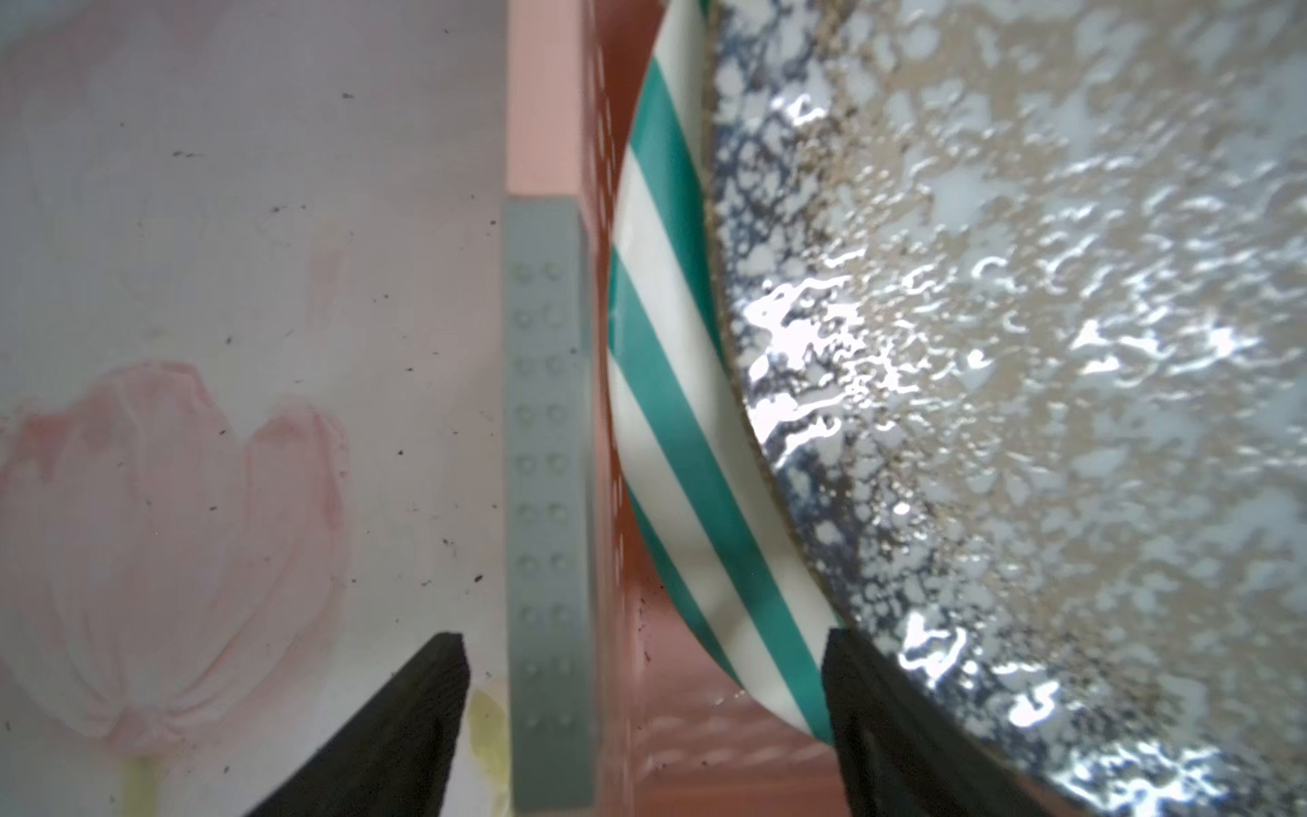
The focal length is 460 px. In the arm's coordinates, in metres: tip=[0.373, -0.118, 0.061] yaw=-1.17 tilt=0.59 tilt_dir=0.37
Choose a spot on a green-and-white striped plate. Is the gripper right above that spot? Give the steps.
Green-and-white striped plate: pixel (751, 602)
Spot straight below the gripper: (642, 589)
Offset right in the picture: about 0.027 m
Offset up in the picture: about 0.005 m (as if seen from straight overhead; perspective puts the point's pixel below the landing spot)
Picture right, in the arm's axes = (cos(yaw), sin(yaw)) = (cos(-1.17), sin(-1.17)) = (0.390, -0.921)
Picture up, in the arm's axes = (-sin(yaw), cos(yaw)) = (0.921, 0.390)
Move = offset right * picture right + offset up * picture up = 0.027 * (0.390, -0.921) + 0.005 * (0.921, 0.390) = (0.015, -0.023) m
New position = tip + move = (0.373, -0.118) + (0.015, -0.023) = (0.388, -0.141) m
Distance to move = sqrt(0.015^2 + (-0.023)^2) = 0.027 m
Lined up (within 0.02 m)? 0.027 >= 0.02, so no
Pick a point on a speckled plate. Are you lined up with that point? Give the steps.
Speckled plate: pixel (1009, 185)
Spot straight below the gripper: (642, 589)
Offset right in the picture: about 0.071 m
Offset up in the picture: about 0.088 m
Picture right, in the arm's axes = (cos(yaw), sin(yaw)) = (cos(-1.17), sin(-1.17)) = (0.390, -0.921)
Picture up, in the arm's axes = (-sin(yaw), cos(yaw)) = (0.921, 0.390)
Move = offset right * picture right + offset up * picture up = 0.071 * (0.390, -0.921) + 0.088 * (0.921, 0.390) = (0.109, -0.031) m
New position = tip + move = (0.373, -0.118) + (0.109, -0.031) = (0.482, -0.149) m
Distance to move = sqrt(0.109^2 + (-0.031)^2) = 0.113 m
Lined up (within 0.02 m)? 0.113 >= 0.02, so no
